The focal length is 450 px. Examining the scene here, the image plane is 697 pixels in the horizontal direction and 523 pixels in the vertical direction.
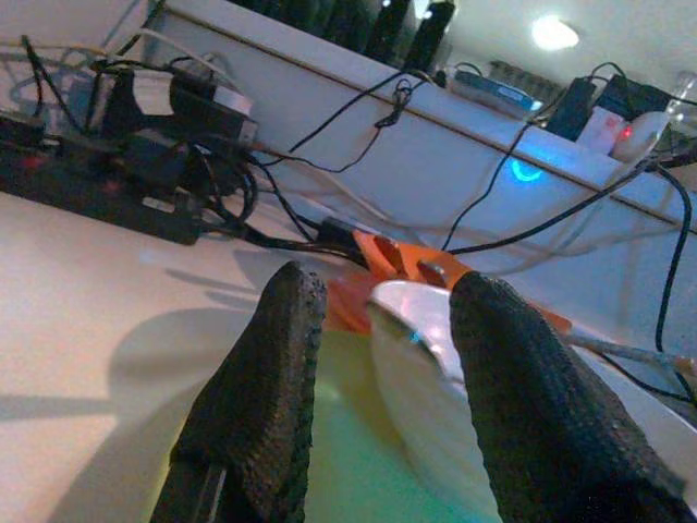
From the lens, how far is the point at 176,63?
0.550 meters

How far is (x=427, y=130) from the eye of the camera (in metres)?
0.554

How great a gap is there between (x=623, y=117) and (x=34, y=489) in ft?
2.124

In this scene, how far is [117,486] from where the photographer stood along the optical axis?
0.139 meters

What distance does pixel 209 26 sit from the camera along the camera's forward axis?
23.59 inches

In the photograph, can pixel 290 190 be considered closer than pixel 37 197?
No

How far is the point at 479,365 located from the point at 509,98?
47.6 cm

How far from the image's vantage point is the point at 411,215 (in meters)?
0.572

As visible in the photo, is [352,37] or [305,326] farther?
[352,37]

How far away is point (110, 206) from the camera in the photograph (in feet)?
1.086

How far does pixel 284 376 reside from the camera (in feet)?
0.218

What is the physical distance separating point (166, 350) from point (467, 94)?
0.440m

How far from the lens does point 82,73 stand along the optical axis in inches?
21.42

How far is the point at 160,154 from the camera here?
335 mm

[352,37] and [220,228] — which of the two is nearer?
[220,228]

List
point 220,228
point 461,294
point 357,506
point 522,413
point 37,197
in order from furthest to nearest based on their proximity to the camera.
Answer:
point 220,228 > point 37,197 > point 357,506 > point 461,294 > point 522,413

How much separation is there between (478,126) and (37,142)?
0.443 metres

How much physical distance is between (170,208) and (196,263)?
2.12 inches

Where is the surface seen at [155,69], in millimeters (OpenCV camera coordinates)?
(-221, -217, 485)

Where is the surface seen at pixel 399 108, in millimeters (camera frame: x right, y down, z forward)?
(52, -178, 503)

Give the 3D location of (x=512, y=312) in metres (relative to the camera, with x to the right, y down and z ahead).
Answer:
(0.028, 0.009, 0.079)

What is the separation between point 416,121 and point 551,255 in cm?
23.9

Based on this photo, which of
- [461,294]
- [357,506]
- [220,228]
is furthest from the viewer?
[220,228]
